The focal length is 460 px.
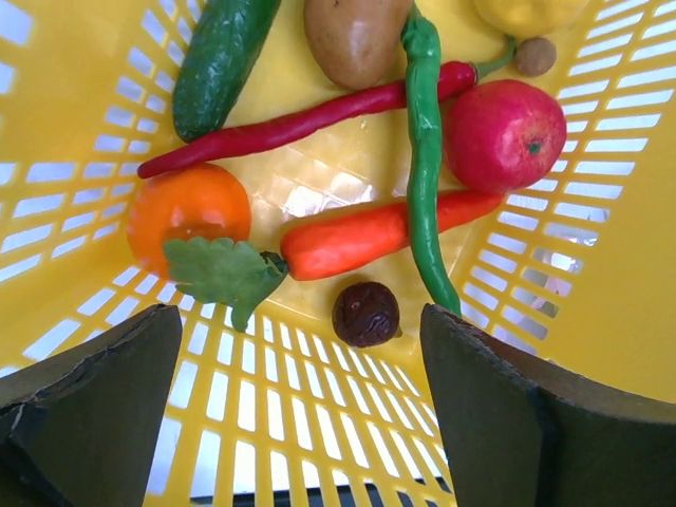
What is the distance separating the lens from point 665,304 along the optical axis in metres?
0.24

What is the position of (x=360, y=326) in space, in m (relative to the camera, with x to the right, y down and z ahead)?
(0.015, 0.053, 0.331)

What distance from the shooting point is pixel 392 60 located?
0.31 meters

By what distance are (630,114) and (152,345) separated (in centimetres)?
31.0

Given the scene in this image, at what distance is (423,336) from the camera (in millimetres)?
150

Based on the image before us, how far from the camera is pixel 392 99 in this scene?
322 millimetres

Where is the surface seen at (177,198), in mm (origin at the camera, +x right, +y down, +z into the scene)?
(-98, -34, 275)

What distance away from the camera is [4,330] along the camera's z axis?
181mm

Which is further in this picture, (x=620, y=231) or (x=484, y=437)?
(x=620, y=231)

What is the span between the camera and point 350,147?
13.61 inches

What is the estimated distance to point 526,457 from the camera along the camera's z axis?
80 millimetres

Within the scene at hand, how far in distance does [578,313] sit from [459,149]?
0.13 m

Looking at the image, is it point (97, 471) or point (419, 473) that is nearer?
point (97, 471)

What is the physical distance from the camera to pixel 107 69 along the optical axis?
0.19 m

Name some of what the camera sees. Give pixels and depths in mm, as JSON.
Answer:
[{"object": "basket", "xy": [113, 42], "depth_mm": 189}]

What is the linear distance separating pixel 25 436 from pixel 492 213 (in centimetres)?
35.7

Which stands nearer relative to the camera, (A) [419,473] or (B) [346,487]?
(B) [346,487]

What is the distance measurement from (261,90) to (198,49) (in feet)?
0.18
